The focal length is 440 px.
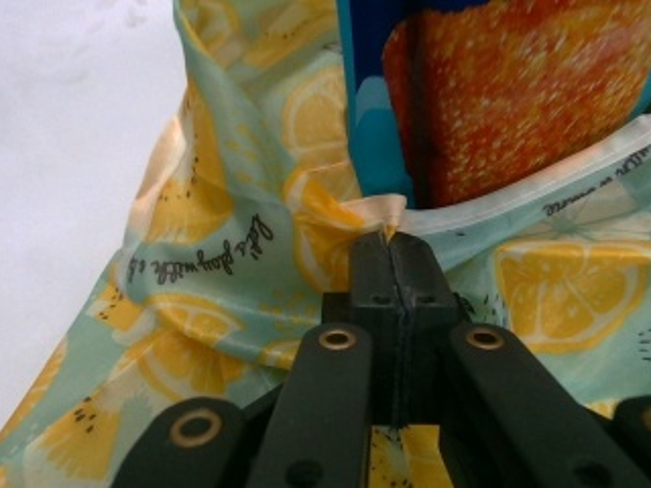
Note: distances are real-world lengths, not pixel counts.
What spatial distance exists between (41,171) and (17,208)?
2.1 cm

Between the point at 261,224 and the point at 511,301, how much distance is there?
73mm

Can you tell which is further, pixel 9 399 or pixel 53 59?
pixel 53 59

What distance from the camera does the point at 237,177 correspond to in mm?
104

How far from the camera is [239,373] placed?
0.125 m

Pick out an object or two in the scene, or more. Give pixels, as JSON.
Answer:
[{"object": "pouch", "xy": [521, 92]}]

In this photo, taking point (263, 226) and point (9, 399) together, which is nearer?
point (263, 226)

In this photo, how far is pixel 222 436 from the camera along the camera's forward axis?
57mm

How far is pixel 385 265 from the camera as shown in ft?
0.298

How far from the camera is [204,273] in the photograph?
4.54 inches

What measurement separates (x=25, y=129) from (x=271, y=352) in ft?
0.605

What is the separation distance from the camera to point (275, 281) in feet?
0.377

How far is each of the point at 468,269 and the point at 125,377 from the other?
9.2cm

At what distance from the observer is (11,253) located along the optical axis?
0.176 metres

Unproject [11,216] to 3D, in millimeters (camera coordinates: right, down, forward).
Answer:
(-130, -11, 186)

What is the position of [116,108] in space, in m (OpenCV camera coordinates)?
(-0.103, -0.067, 0.221)

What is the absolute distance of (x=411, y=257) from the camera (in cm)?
9.3

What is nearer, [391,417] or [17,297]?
[391,417]
